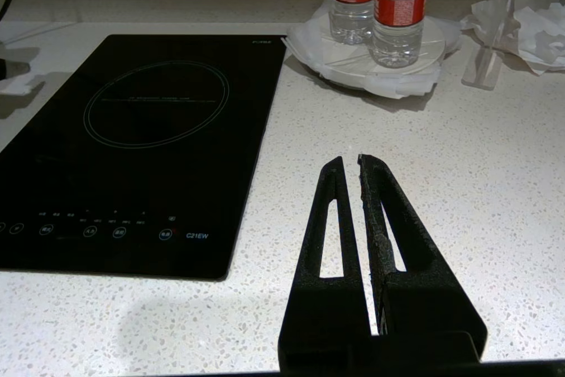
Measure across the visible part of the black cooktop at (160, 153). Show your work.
True size: about 30.6 cm
Endpoints: (7, 146), (256, 158)
Apparent size = sqrt((256 - 7)^2 + (158 - 146)^2) = 249 px
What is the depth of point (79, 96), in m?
0.495
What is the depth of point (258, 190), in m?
0.385
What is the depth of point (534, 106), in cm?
46.7
